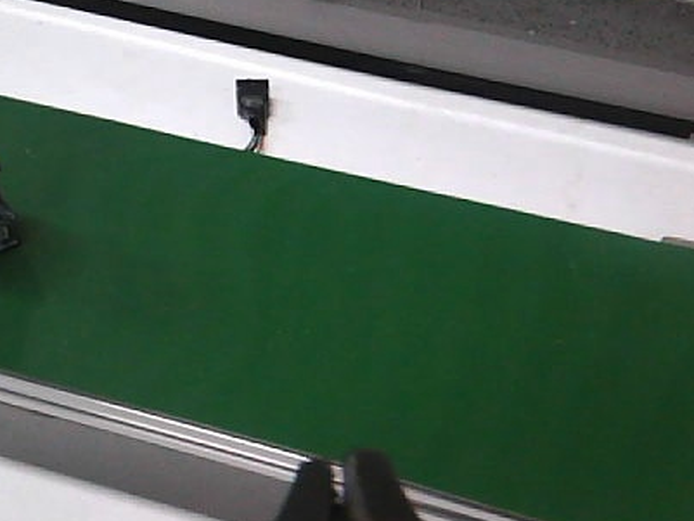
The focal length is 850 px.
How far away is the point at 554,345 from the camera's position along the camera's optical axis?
335 millimetres

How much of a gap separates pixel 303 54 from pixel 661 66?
8.91 inches

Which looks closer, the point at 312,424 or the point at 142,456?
the point at 312,424

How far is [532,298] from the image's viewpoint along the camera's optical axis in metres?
0.351

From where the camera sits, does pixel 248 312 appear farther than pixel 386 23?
No

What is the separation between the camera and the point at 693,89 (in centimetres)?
51.8

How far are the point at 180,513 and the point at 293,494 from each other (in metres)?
0.273

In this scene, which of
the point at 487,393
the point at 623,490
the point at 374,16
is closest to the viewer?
the point at 623,490

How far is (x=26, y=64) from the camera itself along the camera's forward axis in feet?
1.847

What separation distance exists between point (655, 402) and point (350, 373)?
0.374 ft

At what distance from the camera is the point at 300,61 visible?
0.576 meters

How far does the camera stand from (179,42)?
0.586 meters

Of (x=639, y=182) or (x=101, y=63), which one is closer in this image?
(x=639, y=182)

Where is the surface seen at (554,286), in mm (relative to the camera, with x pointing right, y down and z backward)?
(86, 11, -356)

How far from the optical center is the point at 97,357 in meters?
0.322

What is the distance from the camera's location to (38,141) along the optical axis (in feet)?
1.328

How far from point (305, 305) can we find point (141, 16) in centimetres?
34.2

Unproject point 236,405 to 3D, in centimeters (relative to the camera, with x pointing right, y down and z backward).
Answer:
(-4.1, 5.3, -31.0)

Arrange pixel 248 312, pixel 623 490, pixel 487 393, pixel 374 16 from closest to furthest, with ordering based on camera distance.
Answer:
1. pixel 623 490
2. pixel 487 393
3. pixel 248 312
4. pixel 374 16

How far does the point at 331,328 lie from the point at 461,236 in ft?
0.252

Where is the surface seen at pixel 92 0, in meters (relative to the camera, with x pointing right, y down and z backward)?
(-0.179, -0.182, -0.608)

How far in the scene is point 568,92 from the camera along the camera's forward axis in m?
0.547

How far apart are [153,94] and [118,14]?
9.5 centimetres
